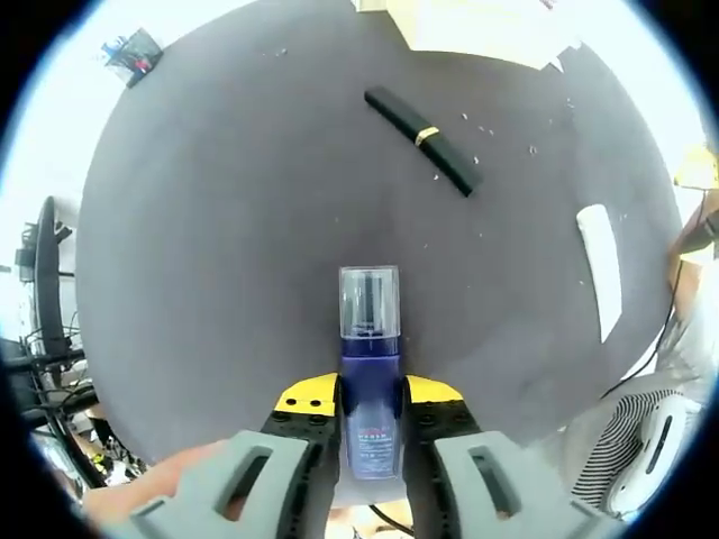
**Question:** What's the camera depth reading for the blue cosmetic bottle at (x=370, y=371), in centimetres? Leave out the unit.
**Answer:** 9.7

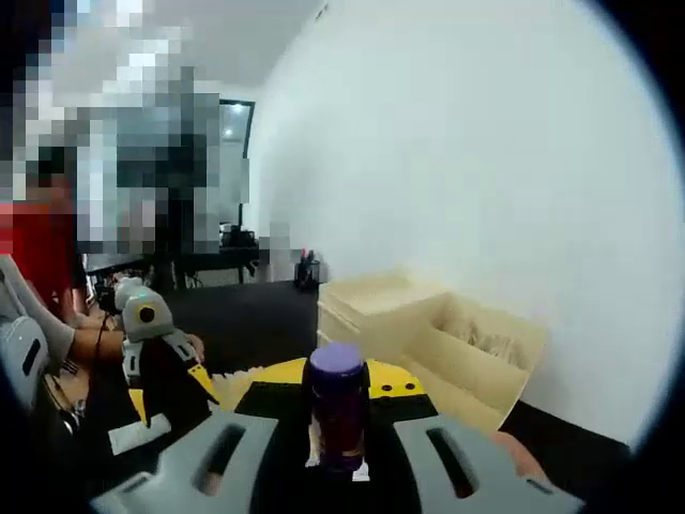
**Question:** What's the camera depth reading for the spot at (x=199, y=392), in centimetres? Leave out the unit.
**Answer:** 25.8

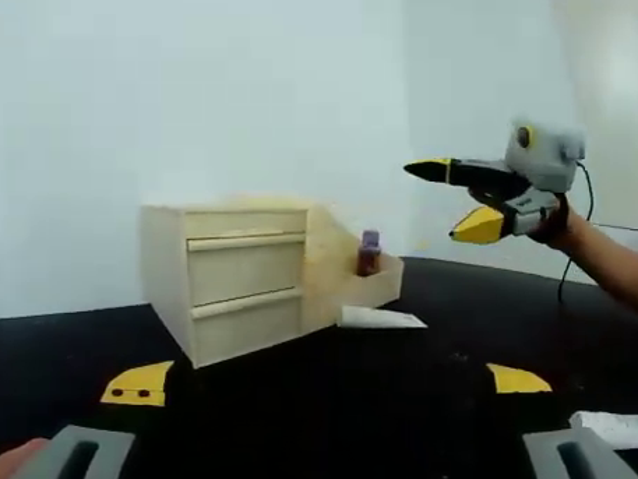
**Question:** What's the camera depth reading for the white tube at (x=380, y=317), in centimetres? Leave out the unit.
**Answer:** 35.0

